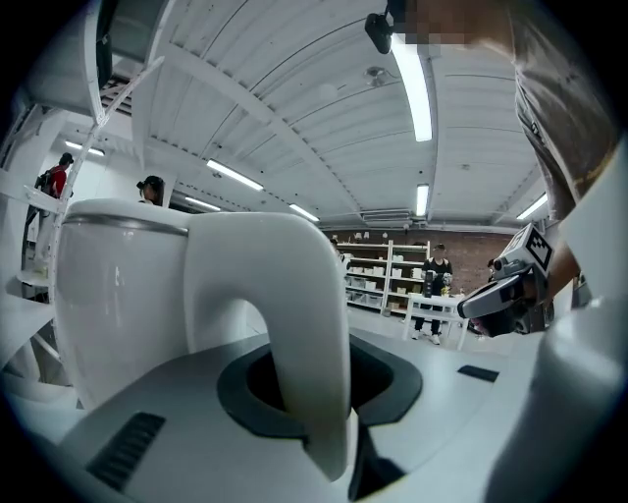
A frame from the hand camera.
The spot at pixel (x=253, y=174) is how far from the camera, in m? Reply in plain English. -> Maybe 3.15 meters.
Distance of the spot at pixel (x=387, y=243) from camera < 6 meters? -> Yes.
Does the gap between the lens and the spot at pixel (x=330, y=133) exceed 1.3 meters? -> Yes.
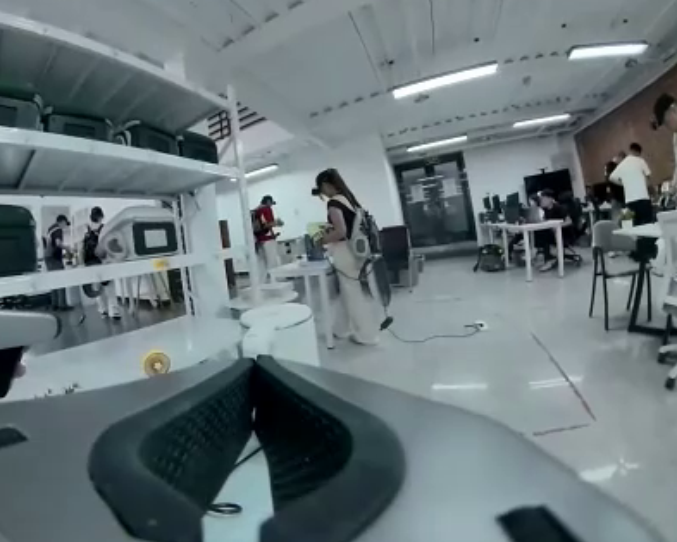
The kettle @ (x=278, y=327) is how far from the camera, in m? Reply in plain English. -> Maybe 0.42 meters.
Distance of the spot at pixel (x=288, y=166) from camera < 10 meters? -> Yes.
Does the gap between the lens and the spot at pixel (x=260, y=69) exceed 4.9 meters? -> No.
